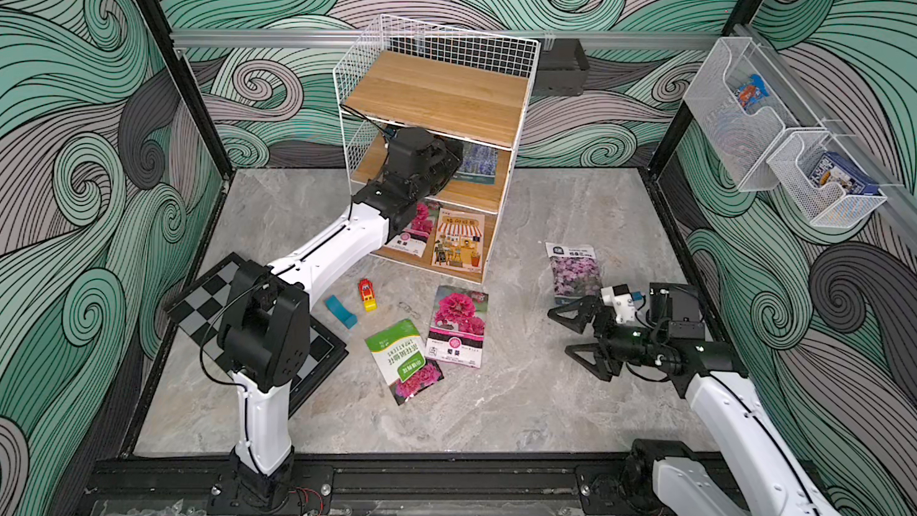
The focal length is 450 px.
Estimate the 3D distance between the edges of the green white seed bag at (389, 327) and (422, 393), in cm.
14.8
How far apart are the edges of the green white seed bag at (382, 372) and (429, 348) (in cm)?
10.3
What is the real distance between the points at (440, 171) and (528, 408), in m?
0.472
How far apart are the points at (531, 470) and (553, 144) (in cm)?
78.6
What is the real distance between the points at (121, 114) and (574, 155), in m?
1.070
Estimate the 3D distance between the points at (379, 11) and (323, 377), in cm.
76.1
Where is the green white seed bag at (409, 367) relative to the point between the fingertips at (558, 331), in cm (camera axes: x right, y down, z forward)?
-26.5, 9.4, 8.6
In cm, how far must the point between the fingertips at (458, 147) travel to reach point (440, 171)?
12.1
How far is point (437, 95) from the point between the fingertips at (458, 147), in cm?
12.2
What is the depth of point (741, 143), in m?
0.821
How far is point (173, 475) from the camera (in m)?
0.768
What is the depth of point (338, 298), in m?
0.981
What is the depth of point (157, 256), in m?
0.965
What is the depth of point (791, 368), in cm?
82.6
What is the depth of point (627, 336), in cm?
69.1
